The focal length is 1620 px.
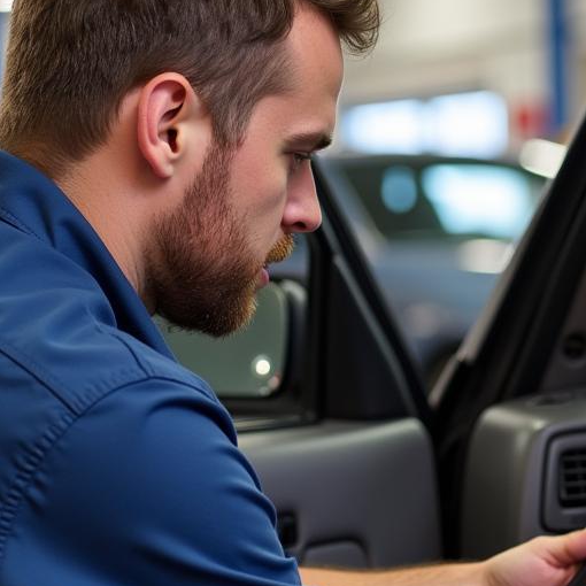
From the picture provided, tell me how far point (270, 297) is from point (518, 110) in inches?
648

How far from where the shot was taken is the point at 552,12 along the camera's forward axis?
18198 millimetres

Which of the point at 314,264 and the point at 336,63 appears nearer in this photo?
the point at 336,63

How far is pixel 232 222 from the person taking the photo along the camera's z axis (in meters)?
1.56

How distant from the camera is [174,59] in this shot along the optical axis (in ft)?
4.94

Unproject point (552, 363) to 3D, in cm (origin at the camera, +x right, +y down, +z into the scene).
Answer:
(41, 11, 251)

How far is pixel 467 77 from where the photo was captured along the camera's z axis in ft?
67.4

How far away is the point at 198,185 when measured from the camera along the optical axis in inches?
60.1

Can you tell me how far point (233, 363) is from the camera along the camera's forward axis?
2.68m

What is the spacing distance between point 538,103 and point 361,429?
1660cm

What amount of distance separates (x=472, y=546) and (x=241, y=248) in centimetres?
103

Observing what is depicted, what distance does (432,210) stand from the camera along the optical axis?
8191 mm

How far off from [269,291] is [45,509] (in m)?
1.42

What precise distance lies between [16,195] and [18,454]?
0.29 m

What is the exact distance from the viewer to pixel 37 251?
4.68 ft

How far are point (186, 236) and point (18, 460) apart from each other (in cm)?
34

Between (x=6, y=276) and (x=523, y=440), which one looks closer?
(x=6, y=276)

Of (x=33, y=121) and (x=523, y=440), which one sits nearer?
(x=33, y=121)

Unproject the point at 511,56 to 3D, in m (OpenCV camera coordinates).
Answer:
(2.63, -2.84, 19.44)

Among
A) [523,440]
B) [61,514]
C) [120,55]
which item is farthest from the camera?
[523,440]

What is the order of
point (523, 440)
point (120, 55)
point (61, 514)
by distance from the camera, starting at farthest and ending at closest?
point (523, 440)
point (120, 55)
point (61, 514)

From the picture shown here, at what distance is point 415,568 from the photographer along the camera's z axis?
6.97ft

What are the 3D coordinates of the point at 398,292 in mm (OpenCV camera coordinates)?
(507, -3, 7795)
